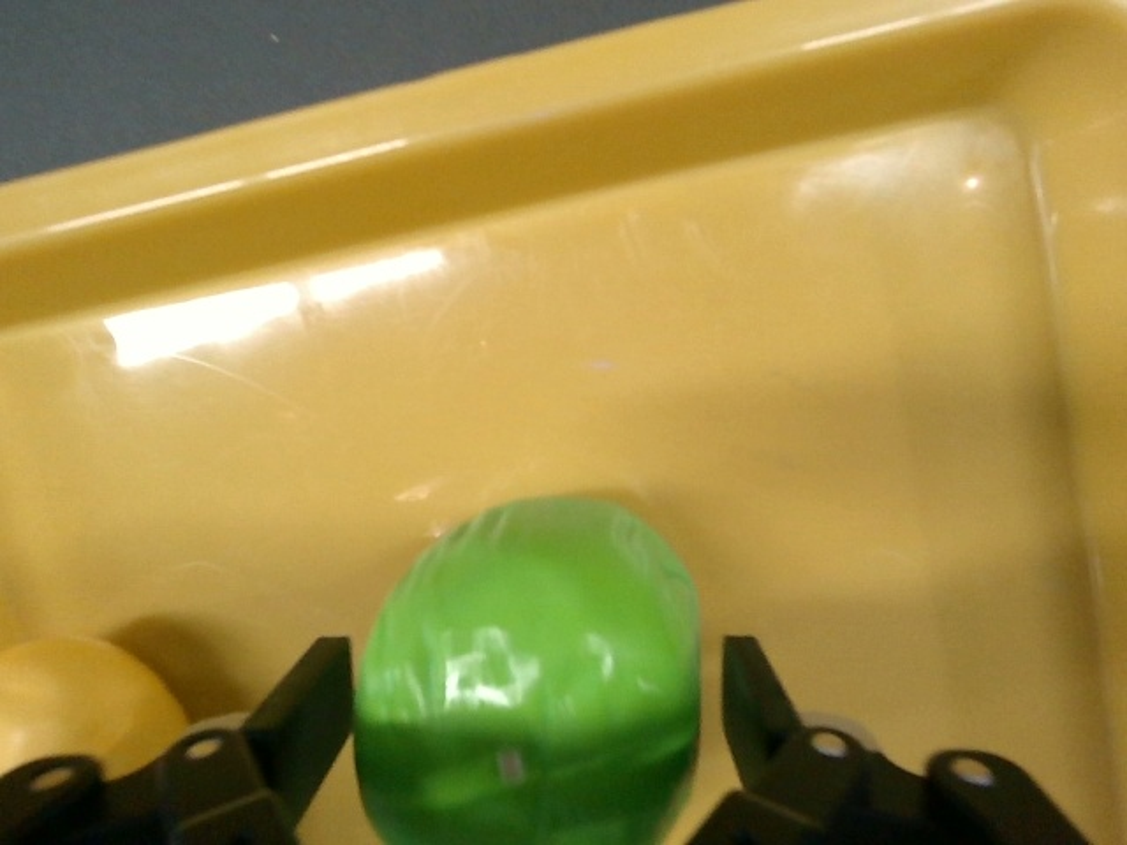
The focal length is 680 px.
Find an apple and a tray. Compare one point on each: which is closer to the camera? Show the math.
Apple: pixel (523, 678), depth ≈ 11.4 cm
Tray: pixel (527, 159), depth ≈ 15.6 cm
Comparison: 11.4 < 15.6
Closer to the camera: apple
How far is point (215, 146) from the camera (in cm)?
14.7
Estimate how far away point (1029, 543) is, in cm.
17.0
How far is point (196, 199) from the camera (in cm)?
15.1
